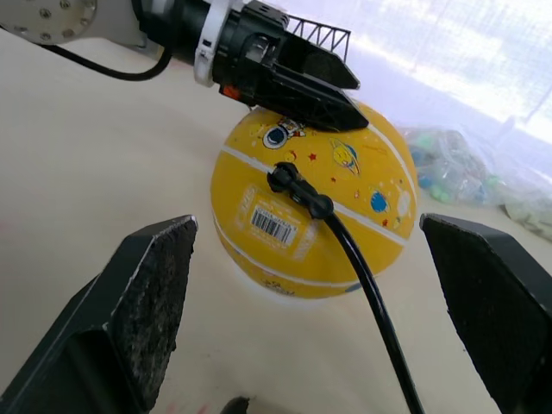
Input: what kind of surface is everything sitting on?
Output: A plain, pale beige surface.
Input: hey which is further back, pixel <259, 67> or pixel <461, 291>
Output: Pixel <259, 67>.
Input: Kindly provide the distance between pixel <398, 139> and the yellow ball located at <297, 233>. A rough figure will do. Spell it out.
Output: Four inches.
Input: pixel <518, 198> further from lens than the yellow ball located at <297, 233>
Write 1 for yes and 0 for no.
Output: 1
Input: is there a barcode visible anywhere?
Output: Yes, there's a barcode on the yellow object.
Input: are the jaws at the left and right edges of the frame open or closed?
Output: open, spread apart
